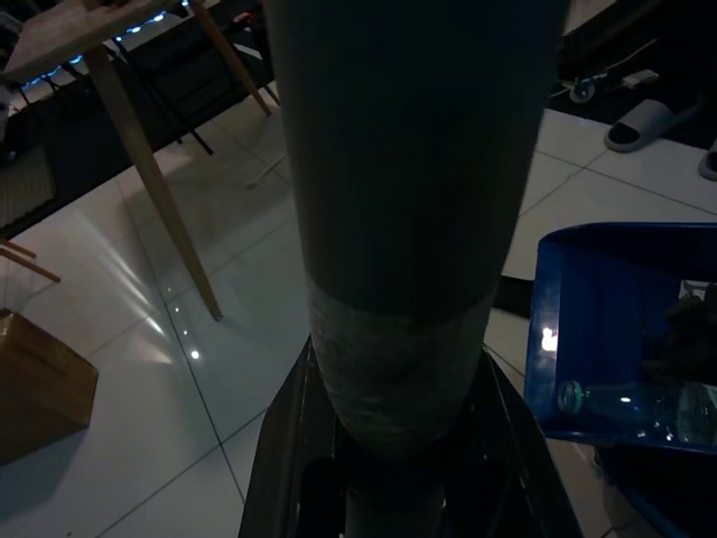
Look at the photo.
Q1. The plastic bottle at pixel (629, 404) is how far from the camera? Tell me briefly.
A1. The camera is 0.446 meters from the plastic bottle at pixel (629, 404).

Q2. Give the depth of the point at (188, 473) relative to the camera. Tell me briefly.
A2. It's 0.935 meters away.

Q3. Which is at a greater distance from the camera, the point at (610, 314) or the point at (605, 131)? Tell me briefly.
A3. The point at (605, 131) is the farther one.

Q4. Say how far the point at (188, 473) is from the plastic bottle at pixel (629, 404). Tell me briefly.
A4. That's roughly 0.840 meters.

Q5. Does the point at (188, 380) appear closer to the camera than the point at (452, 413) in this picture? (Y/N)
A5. N

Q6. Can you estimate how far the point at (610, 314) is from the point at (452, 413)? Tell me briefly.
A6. 0.551 meters or so.

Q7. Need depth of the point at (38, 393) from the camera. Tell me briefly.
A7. Around 1.012 meters.

